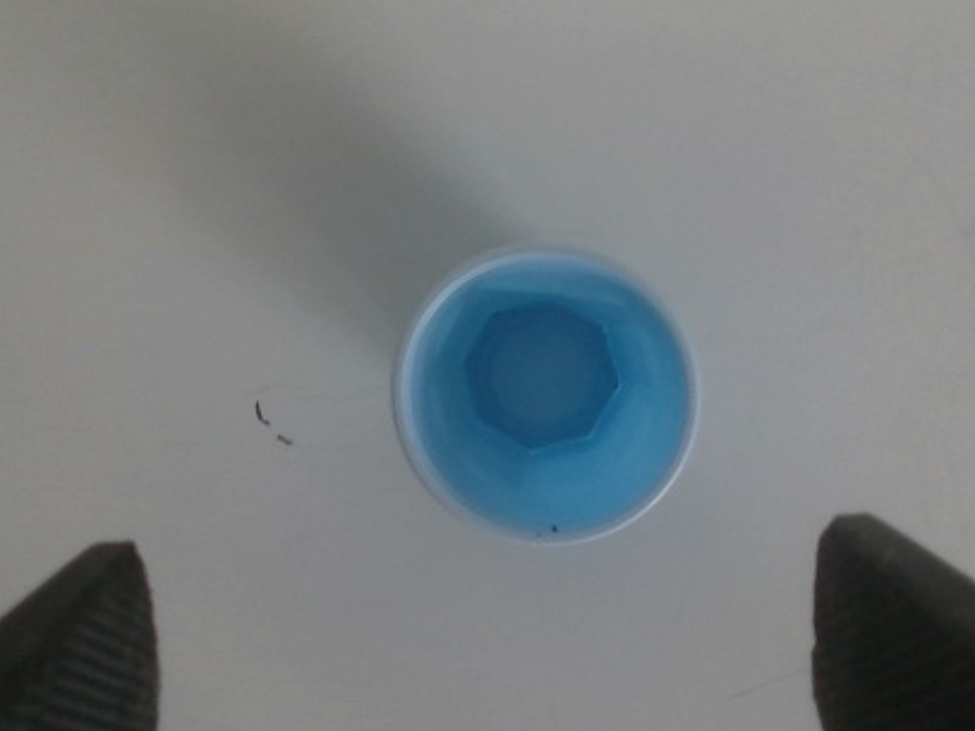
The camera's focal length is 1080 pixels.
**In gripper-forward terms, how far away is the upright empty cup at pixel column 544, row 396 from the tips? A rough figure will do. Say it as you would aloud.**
Eight inches

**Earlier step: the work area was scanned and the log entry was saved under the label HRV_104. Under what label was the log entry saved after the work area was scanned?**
HRV_104

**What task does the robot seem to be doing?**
Probably reaching to pick up a cup

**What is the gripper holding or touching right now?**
Nothing

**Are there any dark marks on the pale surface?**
Yes, there are a few small dark marks on it.

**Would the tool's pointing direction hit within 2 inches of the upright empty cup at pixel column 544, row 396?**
No

